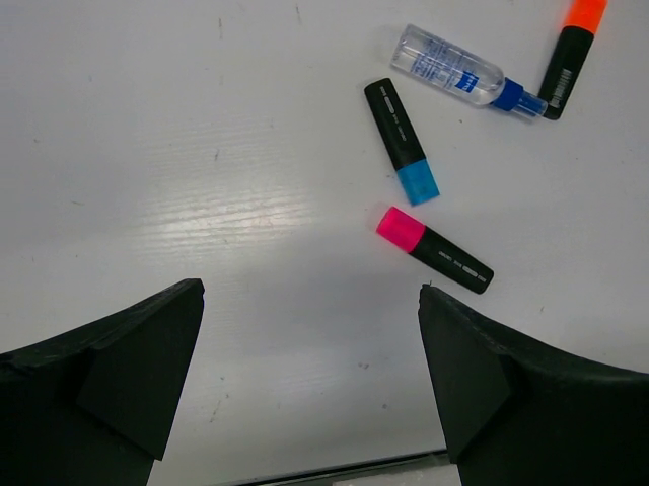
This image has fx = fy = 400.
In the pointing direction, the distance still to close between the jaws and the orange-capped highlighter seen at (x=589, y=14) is 11 inches.
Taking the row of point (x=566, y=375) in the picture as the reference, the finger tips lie above it.
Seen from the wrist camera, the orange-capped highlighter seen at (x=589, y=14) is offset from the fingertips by 9 inches to the right.
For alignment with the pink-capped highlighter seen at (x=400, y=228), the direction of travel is right.
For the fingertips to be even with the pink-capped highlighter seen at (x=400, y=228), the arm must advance 5 inches.
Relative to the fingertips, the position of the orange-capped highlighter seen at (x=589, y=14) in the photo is higher.
